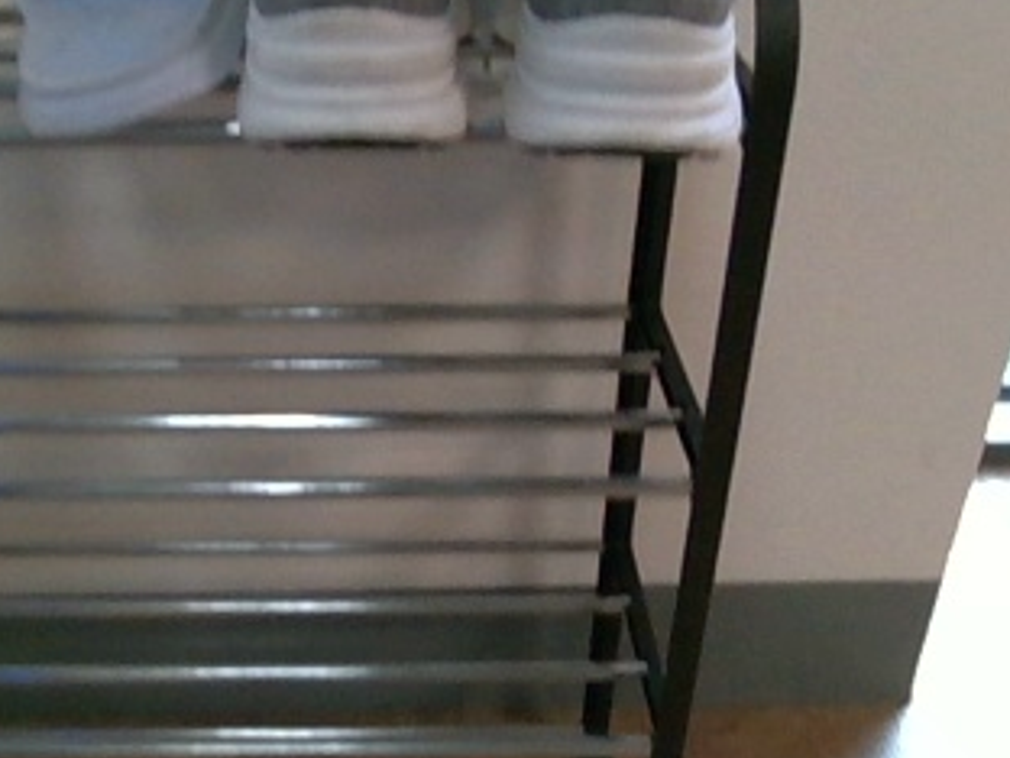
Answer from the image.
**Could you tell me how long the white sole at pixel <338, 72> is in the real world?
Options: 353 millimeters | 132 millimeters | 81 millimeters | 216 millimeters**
81 millimeters

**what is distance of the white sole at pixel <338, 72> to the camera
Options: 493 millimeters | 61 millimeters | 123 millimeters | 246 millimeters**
493 millimeters

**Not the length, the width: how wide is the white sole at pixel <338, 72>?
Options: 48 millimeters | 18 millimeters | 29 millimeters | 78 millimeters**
48 millimeters

